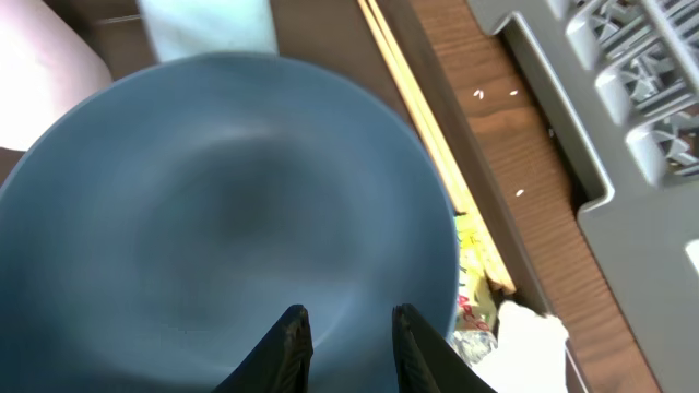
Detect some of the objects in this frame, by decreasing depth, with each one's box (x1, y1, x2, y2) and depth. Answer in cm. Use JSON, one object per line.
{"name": "brown tray", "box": [0, 0, 587, 393], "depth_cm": 25.4}
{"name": "wooden chopsticks", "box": [358, 0, 516, 293], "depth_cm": 24.8}
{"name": "gray plastic dish rack", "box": [466, 0, 699, 392], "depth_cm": 21.2}
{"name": "dark blue plate", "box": [0, 53, 458, 393], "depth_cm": 19.2}
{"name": "crumpled white tissue", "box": [472, 301, 568, 393], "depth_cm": 18.4}

